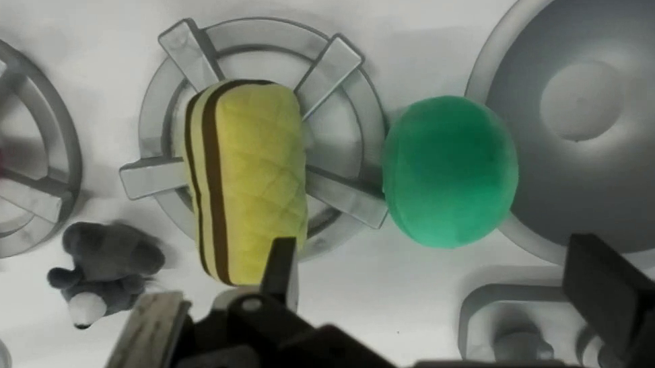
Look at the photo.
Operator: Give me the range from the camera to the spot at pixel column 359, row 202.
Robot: 9.7 in
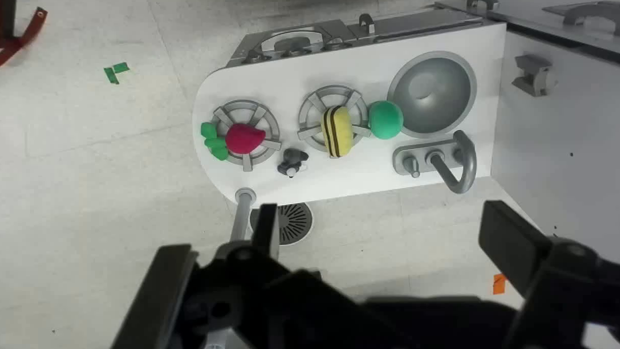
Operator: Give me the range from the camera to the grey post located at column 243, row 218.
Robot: 29.0 in
